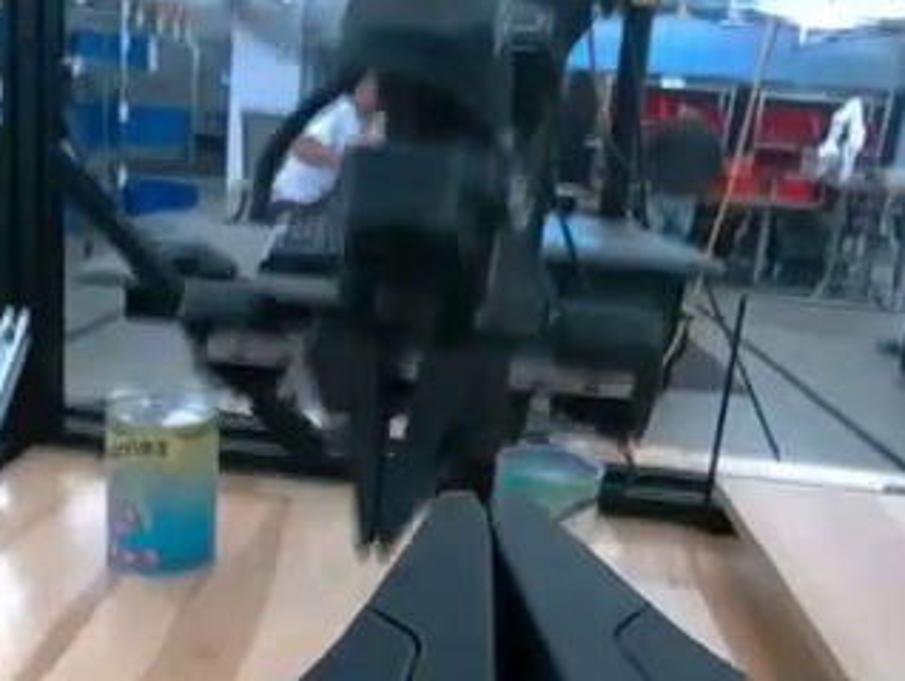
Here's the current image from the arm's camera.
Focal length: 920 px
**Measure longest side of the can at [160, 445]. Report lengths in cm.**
11.0

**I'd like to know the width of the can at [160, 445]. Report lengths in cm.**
6.6

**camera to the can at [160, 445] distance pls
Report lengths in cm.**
53.9

